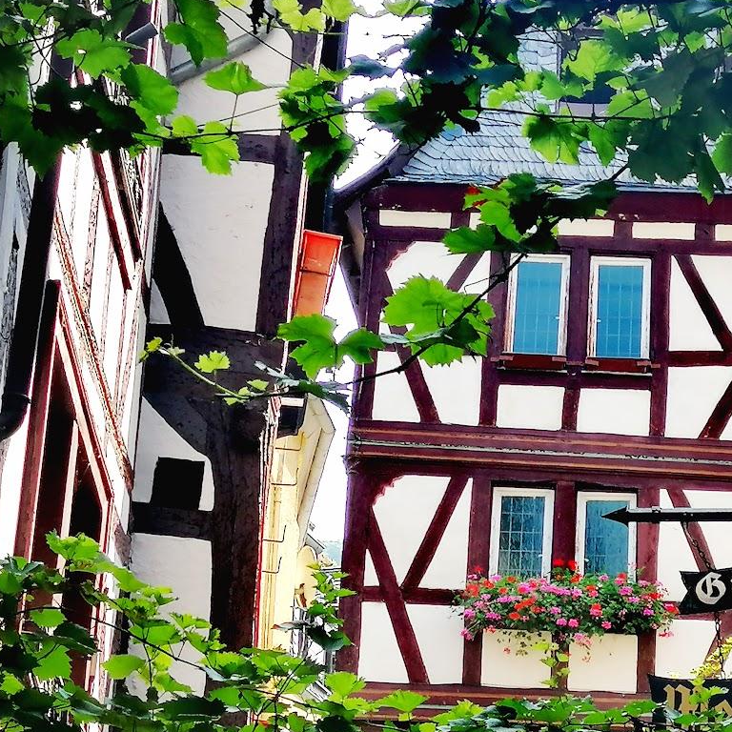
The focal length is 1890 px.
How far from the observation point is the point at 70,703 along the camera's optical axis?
4385 millimetres

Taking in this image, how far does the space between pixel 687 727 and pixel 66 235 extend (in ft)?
8.71

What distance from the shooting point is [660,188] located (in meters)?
17.1

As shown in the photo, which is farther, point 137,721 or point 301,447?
point 301,447

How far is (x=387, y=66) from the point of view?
3.52m

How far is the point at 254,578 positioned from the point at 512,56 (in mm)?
6547

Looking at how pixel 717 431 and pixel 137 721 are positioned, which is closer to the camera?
pixel 137 721

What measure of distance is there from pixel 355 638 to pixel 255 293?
266 inches

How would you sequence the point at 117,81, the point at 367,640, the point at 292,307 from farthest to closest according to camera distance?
the point at 367,640 > the point at 292,307 > the point at 117,81

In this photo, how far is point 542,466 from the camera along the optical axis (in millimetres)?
16604

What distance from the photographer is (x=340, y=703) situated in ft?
15.8

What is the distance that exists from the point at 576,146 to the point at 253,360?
637cm

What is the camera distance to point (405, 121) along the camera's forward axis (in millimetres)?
3579

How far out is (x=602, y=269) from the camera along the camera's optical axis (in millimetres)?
17266

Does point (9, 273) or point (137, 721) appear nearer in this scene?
point (137, 721)

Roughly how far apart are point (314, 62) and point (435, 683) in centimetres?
702

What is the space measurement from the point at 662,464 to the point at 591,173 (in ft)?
10.3

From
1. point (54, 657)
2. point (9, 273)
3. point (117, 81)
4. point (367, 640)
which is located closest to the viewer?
point (117, 81)

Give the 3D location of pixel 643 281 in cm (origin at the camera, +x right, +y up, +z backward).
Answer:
(254, 77, -1721)

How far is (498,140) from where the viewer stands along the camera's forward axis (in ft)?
59.4

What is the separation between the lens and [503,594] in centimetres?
1596

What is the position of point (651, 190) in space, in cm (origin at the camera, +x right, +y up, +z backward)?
(261, 161, -1723)

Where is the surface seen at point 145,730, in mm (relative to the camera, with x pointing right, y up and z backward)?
(-529, -874, -4531)
